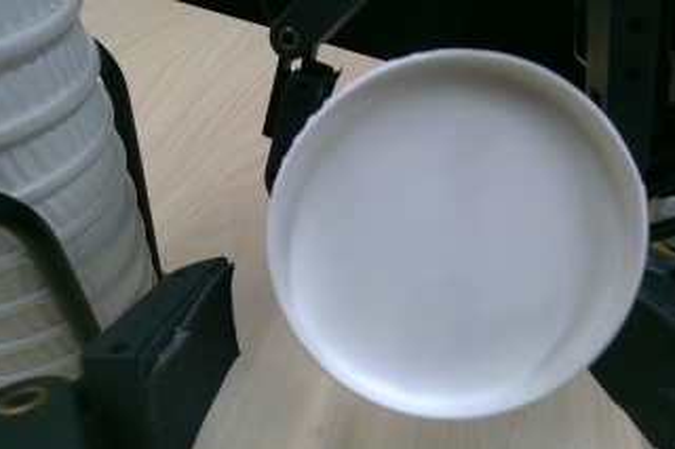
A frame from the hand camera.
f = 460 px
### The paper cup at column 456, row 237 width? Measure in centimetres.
5.6 cm, roughly.

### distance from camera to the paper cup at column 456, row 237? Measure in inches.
It's about 2.9 in away.

